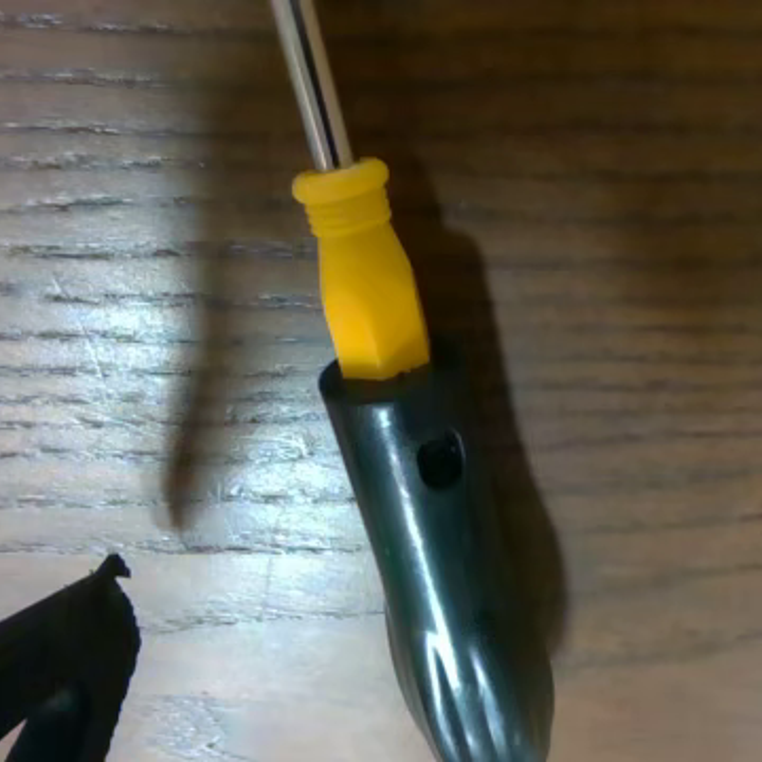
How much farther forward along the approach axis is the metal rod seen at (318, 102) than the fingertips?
0.7cm
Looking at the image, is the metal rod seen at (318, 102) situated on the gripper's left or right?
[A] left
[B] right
A
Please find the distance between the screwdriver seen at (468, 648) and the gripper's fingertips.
0.3cm
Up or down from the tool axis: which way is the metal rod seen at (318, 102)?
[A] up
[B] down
A
